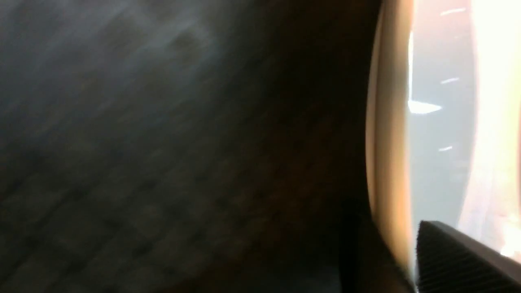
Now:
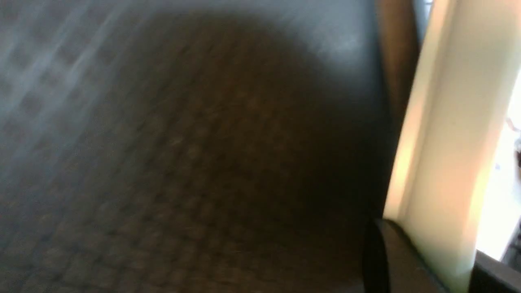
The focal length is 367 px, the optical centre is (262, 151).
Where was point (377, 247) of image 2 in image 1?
on the gripper
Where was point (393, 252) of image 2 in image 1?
on the gripper
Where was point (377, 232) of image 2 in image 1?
on the gripper
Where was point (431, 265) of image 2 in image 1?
on the gripper
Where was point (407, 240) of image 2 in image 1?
on the gripper
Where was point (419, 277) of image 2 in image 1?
on the gripper
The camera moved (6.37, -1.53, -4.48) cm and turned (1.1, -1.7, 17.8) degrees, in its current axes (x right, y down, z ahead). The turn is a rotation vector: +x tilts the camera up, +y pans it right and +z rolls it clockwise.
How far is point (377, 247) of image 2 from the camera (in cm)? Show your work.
Match in image 1: it moves with the camera, so can't triangulate
Depth ≈ 10.6 cm
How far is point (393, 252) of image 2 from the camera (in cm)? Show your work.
Match in image 1: it moves with the camera, so can't triangulate
Depth ≈ 9.6 cm
